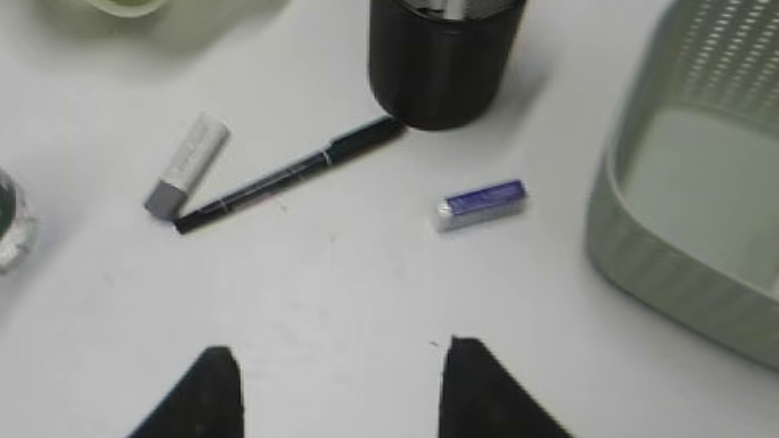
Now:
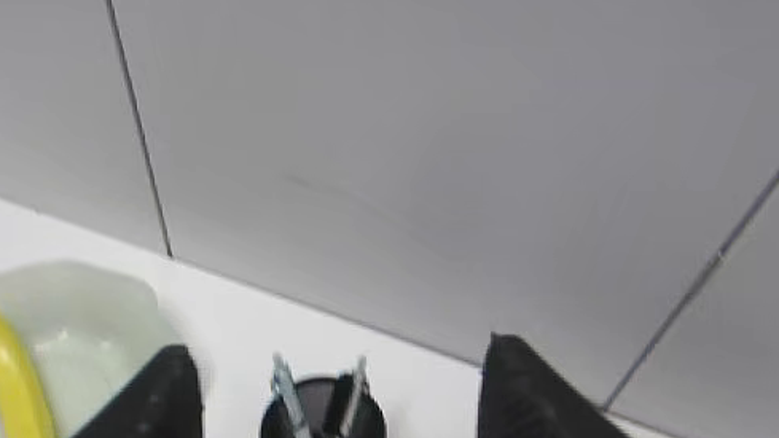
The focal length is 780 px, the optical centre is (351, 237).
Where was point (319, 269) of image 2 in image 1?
out of view
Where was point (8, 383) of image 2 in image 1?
out of view
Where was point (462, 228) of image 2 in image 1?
out of view
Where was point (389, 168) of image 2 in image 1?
out of view
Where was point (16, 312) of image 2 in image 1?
out of view
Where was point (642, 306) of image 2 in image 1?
out of view
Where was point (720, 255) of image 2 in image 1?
out of view
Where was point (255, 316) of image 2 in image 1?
out of view
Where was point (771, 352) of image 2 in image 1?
out of view
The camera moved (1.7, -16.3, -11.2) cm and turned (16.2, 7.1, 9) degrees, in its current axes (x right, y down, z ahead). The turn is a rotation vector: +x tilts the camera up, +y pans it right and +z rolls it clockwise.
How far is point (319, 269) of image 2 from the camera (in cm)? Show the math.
Match in image 1: out of view, so can't triangulate
Depth ≈ 64.5 cm
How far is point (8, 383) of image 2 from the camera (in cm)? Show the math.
Match in image 1: out of view, so can't triangulate
Depth ≈ 59.1 cm
